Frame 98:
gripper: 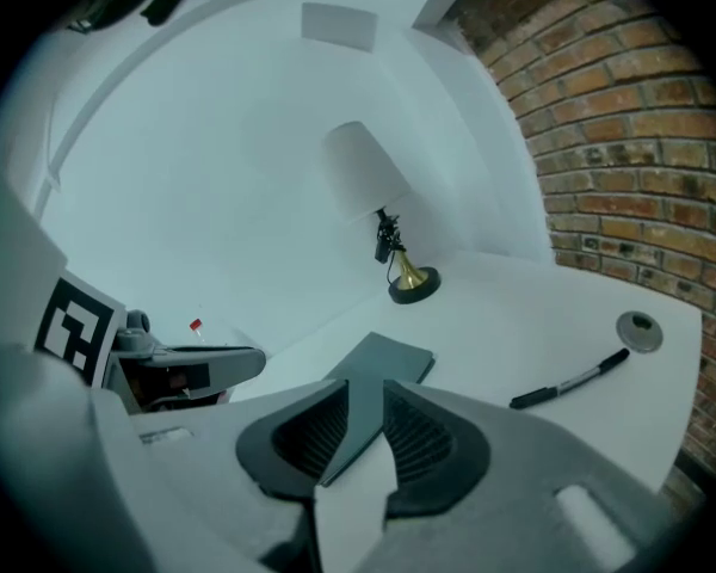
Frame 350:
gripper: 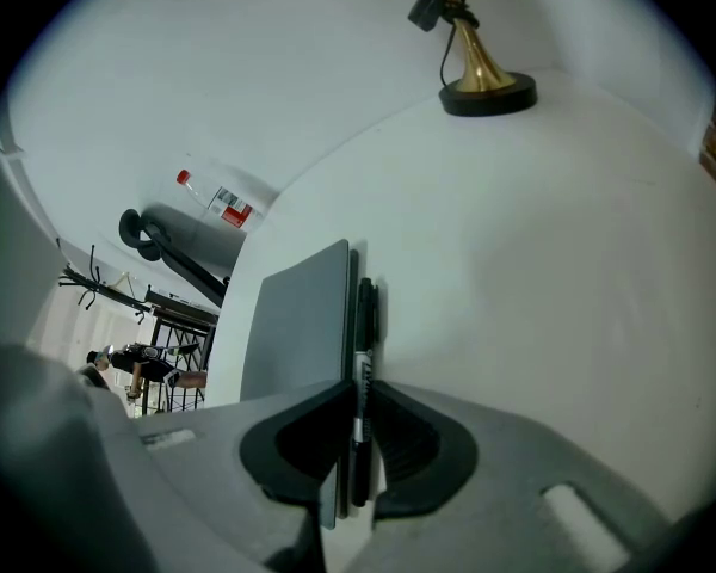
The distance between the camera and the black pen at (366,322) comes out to 12 centimeters.
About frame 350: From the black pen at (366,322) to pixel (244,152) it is 48 centimeters.
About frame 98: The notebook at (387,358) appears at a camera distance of 29 centimeters.
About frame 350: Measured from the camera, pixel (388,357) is 11 centimeters away.
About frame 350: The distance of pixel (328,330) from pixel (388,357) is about 5 centimeters.
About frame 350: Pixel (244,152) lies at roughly 32 centimeters from the camera.
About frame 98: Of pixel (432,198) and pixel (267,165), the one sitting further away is pixel (432,198).
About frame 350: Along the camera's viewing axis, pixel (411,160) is 17 centimeters out.
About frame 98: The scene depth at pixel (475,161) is 37 centimeters.
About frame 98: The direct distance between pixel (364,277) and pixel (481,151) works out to 47 centimeters.
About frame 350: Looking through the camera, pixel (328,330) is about 13 centimeters away.
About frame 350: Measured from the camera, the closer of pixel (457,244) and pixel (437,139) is pixel (457,244).
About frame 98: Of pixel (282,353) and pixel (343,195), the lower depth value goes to pixel (343,195).
